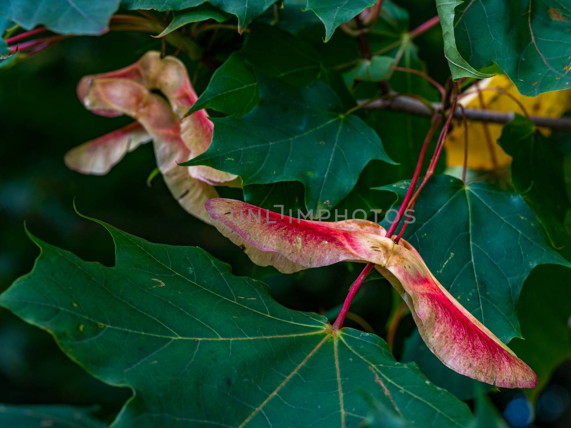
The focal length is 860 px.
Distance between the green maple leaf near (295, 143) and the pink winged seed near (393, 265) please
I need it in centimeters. 4.5 cm
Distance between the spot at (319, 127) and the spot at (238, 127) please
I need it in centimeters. 2.1 cm
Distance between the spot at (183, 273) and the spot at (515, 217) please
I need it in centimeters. 7.8 cm
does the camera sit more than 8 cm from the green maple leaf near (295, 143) yes
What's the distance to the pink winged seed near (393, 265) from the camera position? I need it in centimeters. 17.7 cm
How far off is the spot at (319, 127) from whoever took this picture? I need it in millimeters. 210 mm
